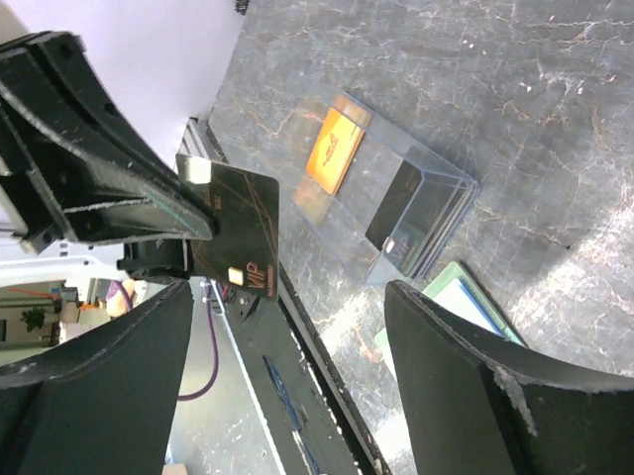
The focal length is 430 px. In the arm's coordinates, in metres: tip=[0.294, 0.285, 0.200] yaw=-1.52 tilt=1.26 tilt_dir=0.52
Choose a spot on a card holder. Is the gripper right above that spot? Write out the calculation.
Card holder: at (469, 295)
Spot straight below the gripper: (546, 290)
Gap right in the picture ≈ -0.049 m
Gap up in the picture ≈ -0.004 m
Picture right, in the arm's axes = (cos(yaw), sin(yaw)) = (cos(-1.52), sin(-1.52)) = (0.051, -0.999)
Picture up, in the arm's axes = (-sin(yaw), cos(yaw)) = (0.999, 0.051)
Move = gap right × picture right + gap up × picture up = -0.049 × (0.051, -0.999) + (-0.004) × (0.999, 0.051) = (-0.006, 0.049) m
Target = tip + move = (0.294, 0.285) + (-0.006, 0.049) = (0.288, 0.334) m
Distance to move = √((-0.006)² + 0.049²) = 0.049 m
Lined up (within 0.02 m)? 0.049 ≥ 0.02, so no
